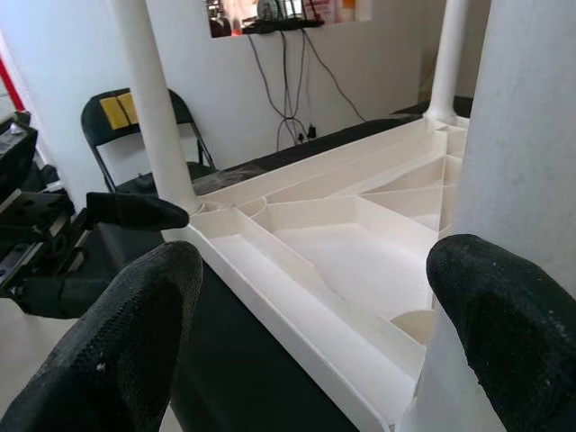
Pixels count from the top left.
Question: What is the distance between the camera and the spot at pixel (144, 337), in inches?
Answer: 2.6 inches

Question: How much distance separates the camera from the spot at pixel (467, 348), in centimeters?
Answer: 8.3 centimeters

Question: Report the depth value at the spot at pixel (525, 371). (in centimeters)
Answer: 6.5 centimeters

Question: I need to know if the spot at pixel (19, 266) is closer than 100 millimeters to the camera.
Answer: no

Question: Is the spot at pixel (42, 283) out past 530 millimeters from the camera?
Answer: no

